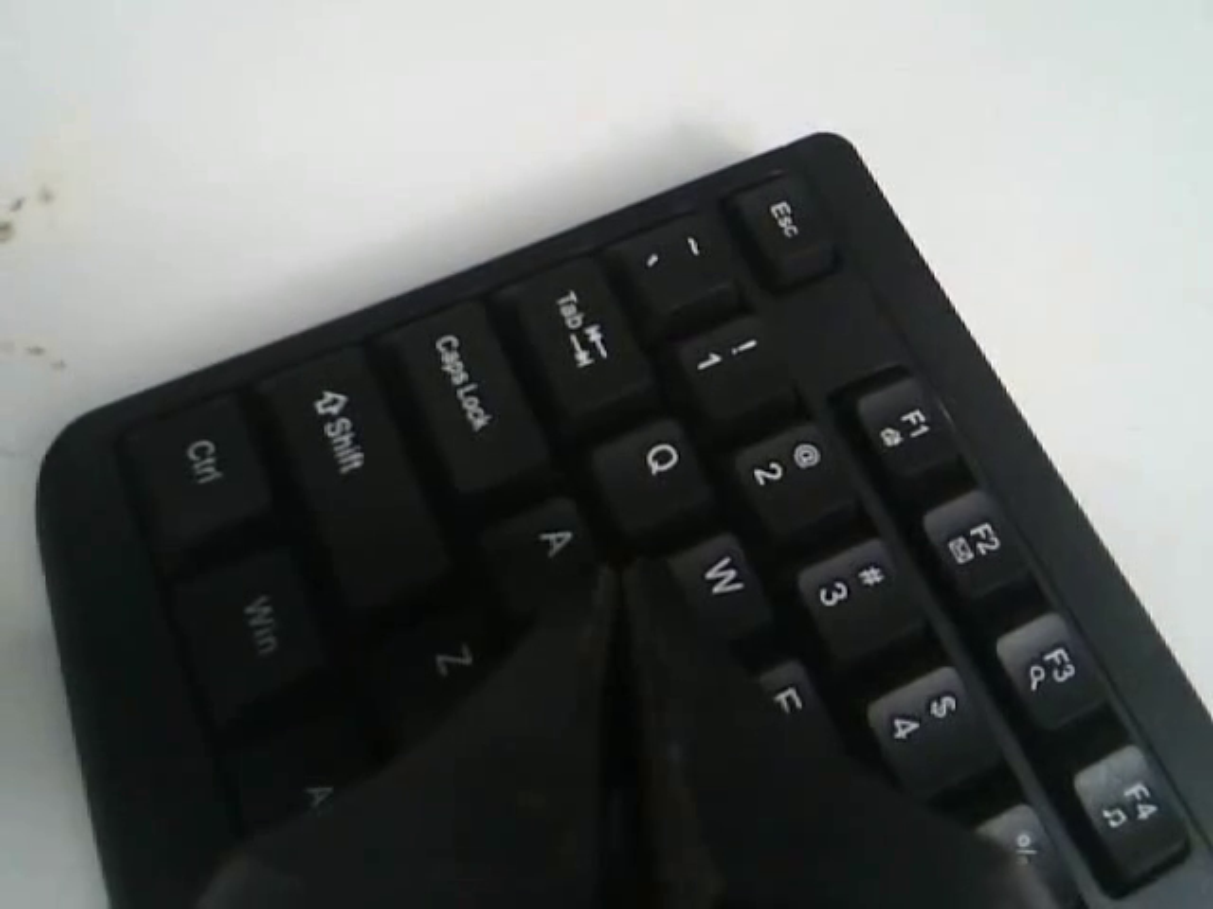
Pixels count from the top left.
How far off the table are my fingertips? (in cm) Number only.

2.5

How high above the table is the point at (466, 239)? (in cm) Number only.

0.0

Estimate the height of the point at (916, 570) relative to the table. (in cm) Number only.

1.8

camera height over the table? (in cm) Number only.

15.0

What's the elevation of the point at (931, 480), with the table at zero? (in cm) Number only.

1.9

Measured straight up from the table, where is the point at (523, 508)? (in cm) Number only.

1.8

